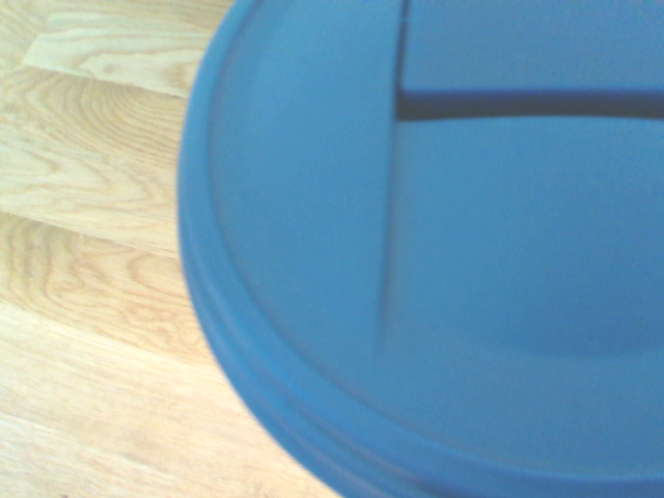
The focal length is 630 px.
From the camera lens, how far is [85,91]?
1.349 feet

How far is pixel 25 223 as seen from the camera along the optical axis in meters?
0.37

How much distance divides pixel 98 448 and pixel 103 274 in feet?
0.31

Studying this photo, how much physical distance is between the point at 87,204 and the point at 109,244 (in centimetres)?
3.3

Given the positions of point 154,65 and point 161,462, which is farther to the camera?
point 154,65

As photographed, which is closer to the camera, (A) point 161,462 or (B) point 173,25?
(A) point 161,462

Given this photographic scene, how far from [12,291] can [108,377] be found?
8.1 centimetres

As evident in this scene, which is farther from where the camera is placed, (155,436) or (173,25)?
(173,25)

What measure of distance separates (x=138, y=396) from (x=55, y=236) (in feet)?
0.37

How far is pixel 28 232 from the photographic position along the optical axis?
14.53 inches

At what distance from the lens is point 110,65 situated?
418 millimetres

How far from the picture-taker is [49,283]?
0.35 metres

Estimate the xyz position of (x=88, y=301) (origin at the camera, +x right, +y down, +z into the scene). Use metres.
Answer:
(-0.133, 0.032, 0.344)

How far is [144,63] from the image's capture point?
418mm

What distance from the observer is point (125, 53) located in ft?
1.38

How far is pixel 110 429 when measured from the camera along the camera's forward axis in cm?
31.3

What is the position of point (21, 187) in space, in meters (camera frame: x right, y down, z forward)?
(-0.189, -0.034, 0.385)

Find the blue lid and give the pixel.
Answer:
[458,258]
